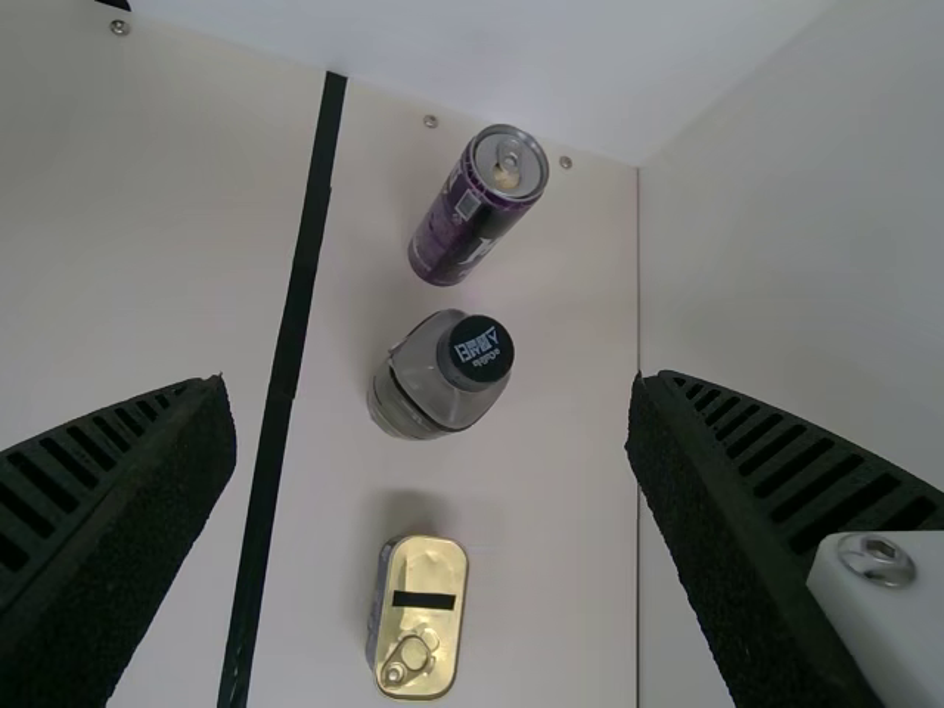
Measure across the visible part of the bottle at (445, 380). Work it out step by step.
True size ≈ 6.4 cm
Edges: (406, 337), (479, 418)
Apparent size = √((479 − 406)² + (418 − 337)²) = 109 px
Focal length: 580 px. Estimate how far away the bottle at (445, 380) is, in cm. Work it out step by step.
Depth = focal length × true size ÷ apparent size = 580 × 6.4 ÷ 109 = 34.1 cm
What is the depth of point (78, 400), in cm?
38.1
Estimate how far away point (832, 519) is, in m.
0.068
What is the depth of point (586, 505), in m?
0.493
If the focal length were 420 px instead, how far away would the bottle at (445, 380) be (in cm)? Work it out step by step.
Depth = focal length × true size ÷ apparent size = 420 × 6.4 ÷ 109 = 24.7 cm
